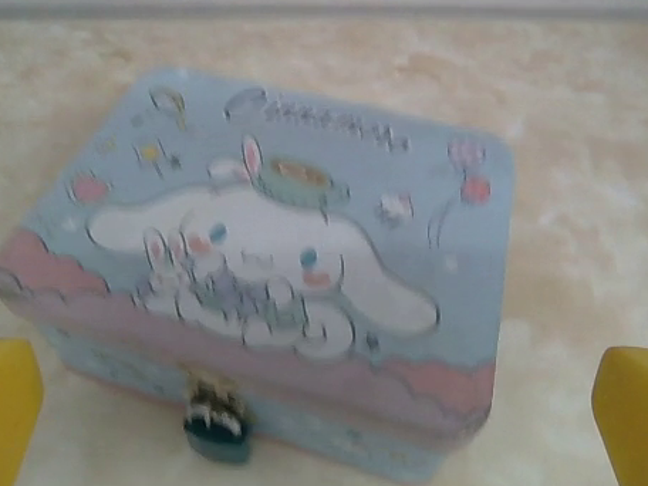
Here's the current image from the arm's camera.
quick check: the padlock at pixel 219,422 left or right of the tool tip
Looks like left.

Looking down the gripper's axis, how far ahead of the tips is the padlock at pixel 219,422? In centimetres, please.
The padlock at pixel 219,422 is 7.1 centimetres ahead.

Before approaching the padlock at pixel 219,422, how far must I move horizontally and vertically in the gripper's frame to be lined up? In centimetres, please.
The gripper should go 3.5 centimetres left and 9.9 centimetres down.

